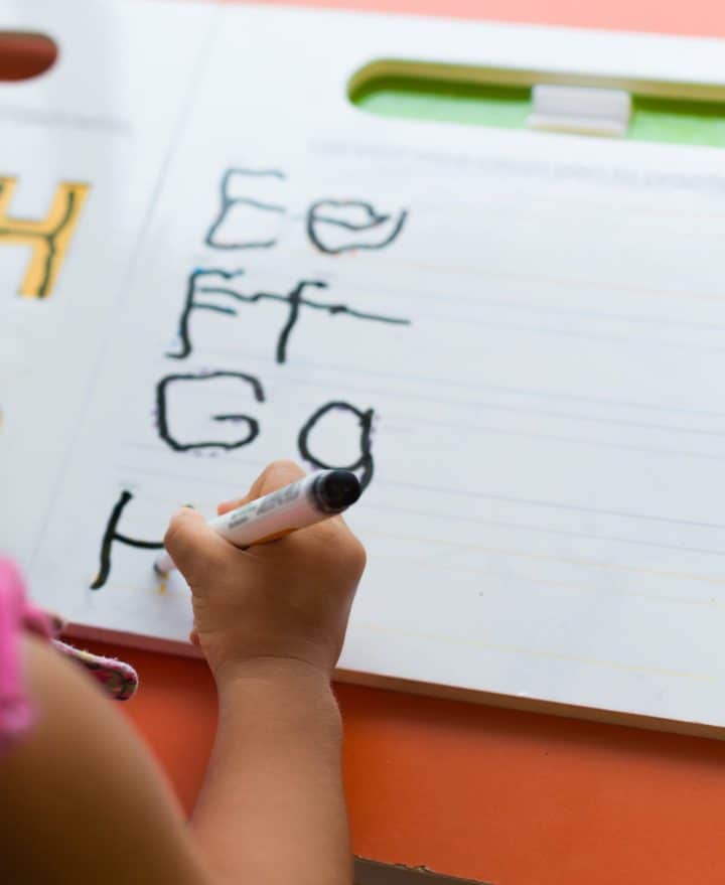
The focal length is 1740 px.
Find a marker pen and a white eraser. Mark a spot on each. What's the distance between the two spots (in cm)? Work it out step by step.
Marker pen: at (283, 510), depth ~ 66.5 cm
White eraser: at (580, 110), depth ~ 88.4 cm
Gap in the image plane ~ 24.0 cm
Depth gap = 88.4 - 66.5 = 21.9 cm
Total distance = sqrt(gap in the image plane**2 + depth gap**2) = sqrt(24.0**2 + 21.9**2) = 32.5 cm
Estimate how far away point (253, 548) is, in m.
0.710
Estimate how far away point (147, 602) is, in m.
0.758
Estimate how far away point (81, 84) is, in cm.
93.9
